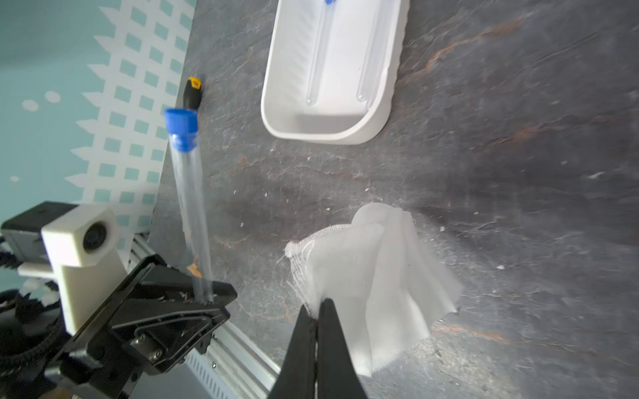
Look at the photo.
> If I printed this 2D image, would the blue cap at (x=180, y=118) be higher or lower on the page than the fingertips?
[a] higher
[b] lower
a
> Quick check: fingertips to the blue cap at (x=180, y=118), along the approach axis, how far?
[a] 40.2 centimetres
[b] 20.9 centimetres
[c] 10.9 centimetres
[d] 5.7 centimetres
d
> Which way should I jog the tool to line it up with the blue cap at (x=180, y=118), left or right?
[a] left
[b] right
a
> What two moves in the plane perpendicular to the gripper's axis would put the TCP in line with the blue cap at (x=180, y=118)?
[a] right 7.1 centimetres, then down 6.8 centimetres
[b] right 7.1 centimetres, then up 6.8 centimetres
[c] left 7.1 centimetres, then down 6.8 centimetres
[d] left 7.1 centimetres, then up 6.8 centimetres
d
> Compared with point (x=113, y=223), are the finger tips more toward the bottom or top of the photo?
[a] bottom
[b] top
a
